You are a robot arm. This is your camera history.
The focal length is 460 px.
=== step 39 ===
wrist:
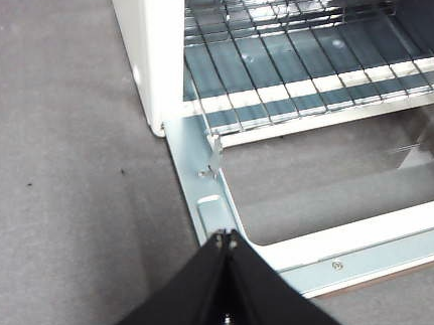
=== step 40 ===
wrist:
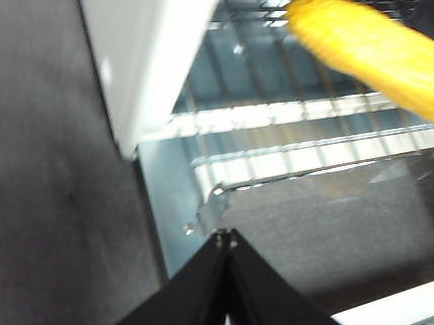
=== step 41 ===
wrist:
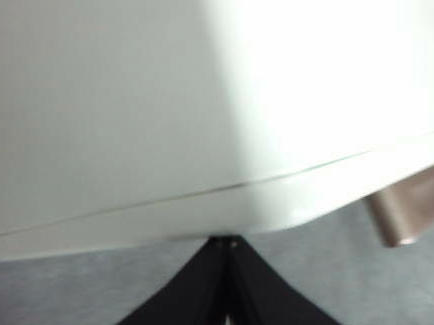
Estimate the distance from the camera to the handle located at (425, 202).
approx. 19.9 centimetres
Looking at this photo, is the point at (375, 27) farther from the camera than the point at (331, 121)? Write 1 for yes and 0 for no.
1
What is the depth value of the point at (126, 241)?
approx. 14.8 centimetres
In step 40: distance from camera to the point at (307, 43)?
approx. 23.5 centimetres
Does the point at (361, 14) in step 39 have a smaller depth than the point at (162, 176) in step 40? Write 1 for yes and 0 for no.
0
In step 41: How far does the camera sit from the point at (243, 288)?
approx. 9.5 centimetres
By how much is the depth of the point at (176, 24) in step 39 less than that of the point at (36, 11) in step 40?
5.1 centimetres
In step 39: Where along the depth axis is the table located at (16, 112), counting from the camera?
approx. 41.1 centimetres
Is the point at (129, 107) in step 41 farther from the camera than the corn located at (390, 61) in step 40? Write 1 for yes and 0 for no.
0
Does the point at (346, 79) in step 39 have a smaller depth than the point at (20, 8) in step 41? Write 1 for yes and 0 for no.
0
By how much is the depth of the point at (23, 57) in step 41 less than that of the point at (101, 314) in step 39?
15.1 centimetres
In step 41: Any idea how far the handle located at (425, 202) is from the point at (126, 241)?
approx. 13.0 centimetres
